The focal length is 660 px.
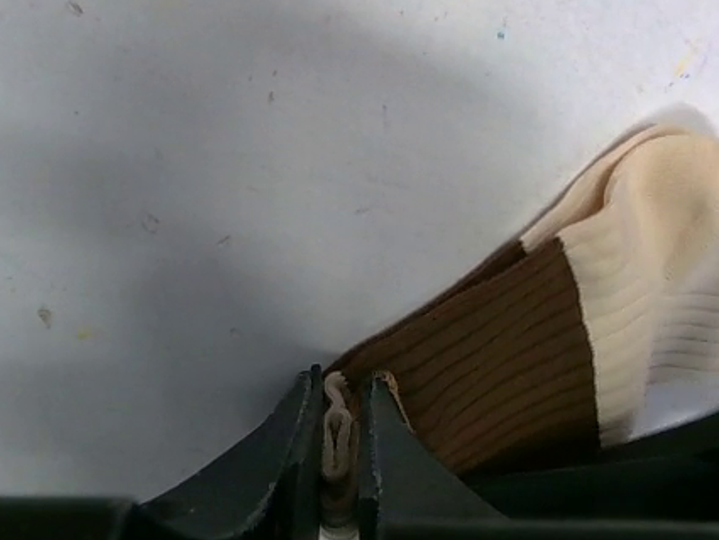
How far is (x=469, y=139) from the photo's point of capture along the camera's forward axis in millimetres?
150

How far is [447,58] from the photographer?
139 mm

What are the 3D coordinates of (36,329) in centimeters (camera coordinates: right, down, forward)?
(-5.7, 1.0, 11.7)

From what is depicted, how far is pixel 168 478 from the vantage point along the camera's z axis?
143 millimetres

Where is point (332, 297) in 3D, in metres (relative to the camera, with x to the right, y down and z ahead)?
(-0.006, 0.006, 0.147)

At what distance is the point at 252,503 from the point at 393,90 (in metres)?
0.09

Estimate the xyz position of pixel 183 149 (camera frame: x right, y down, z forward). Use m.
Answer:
(-0.031, -0.021, 0.118)

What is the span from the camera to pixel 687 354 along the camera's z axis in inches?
7.75

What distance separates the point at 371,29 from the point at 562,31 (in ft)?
0.17

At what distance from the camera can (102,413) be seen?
0.13 meters

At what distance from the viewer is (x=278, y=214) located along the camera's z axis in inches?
5.21

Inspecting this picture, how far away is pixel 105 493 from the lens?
136mm

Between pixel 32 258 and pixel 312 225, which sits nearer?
pixel 32 258

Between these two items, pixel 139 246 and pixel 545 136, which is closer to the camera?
pixel 139 246

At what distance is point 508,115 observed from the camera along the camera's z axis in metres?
0.15

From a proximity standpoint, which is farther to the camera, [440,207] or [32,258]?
[440,207]

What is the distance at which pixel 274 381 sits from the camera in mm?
148

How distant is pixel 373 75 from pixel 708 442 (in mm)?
124

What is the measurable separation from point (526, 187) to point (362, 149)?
0.162 ft

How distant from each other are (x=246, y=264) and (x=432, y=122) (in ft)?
0.16

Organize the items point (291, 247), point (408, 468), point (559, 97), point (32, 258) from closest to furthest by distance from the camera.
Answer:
point (408, 468)
point (32, 258)
point (291, 247)
point (559, 97)

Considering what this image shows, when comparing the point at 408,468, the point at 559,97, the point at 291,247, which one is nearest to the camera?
the point at 408,468
